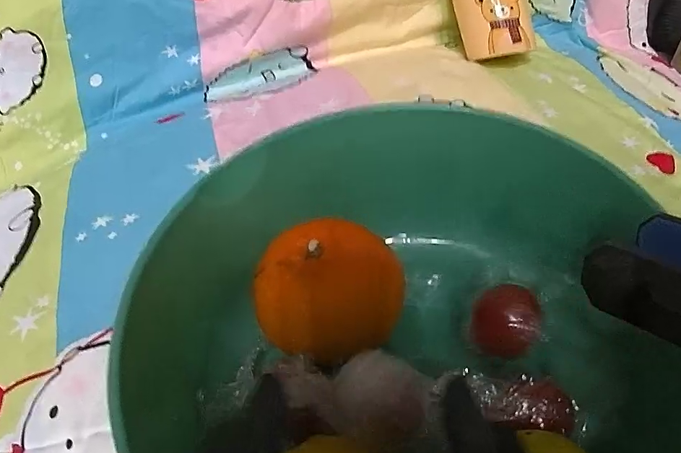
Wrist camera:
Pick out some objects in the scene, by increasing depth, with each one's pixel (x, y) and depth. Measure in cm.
red round fruit: [539, 404]; 15.2 cm
red round fruit: [506, 319]; 15.4 cm
orange fruit: [328, 291]; 16.5 cm

